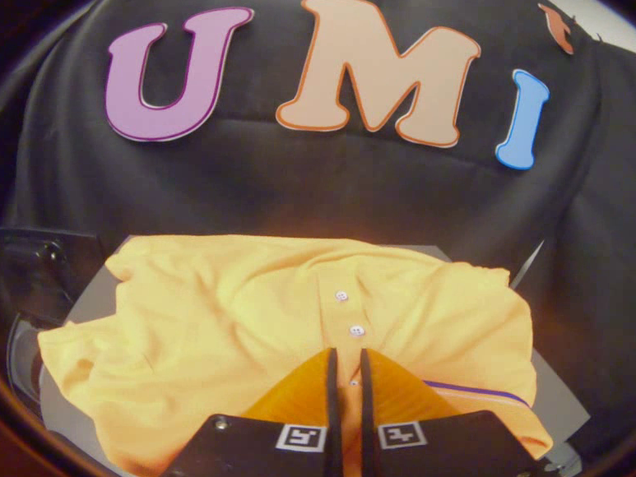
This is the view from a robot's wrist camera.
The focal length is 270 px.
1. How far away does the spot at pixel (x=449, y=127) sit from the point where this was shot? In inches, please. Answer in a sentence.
In this image, the depth of the spot at pixel (x=449, y=127) is roughly 16.0 inches.
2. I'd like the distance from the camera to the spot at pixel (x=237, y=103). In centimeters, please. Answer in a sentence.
From where the picture was taken, the spot at pixel (x=237, y=103) is about 36.2 centimeters away.
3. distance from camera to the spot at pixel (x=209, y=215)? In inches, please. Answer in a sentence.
The distance from the camera to the spot at pixel (x=209, y=215) is 18.6 inches.
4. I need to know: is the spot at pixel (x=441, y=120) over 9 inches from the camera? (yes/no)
yes
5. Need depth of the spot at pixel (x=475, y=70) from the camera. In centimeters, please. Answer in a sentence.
Seen from the camera, the spot at pixel (x=475, y=70) lies at a depth of 34.0 centimeters.
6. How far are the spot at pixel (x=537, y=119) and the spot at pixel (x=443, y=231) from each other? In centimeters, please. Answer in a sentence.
The spot at pixel (x=537, y=119) and the spot at pixel (x=443, y=231) are 40.6 centimeters apart.
